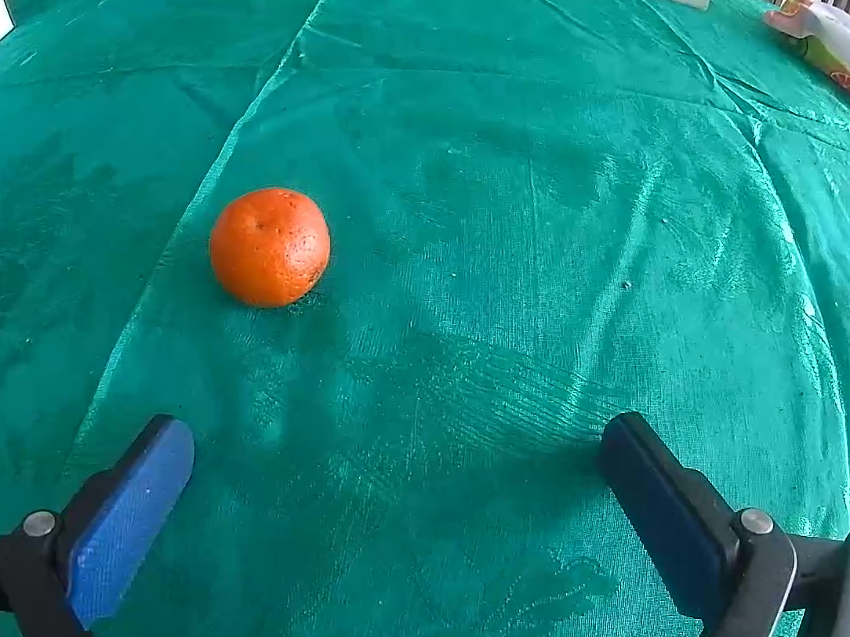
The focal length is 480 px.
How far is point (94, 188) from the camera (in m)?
0.168
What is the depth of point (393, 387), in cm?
12.0
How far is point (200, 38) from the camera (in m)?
0.242
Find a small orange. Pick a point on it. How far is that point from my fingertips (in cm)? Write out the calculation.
Where the fingertips would meet: pixel (398, 412), depth ≈ 12.9 cm
Small orange: pixel (270, 247), depth ≈ 11.8 cm
Forward = object depth - fingertip depth = 11.8 - 12.9 = -1.1 cm
Right of the fingertips ≈ -3.2 cm
Down from the fingertips ≈ -4.5 cm
Distance = sqrt(forward^2 + right^2 + down^2) = sqrt((-1.1)^2 + (-3.2)^2 + (-4.5)^2) = 5.6 cm
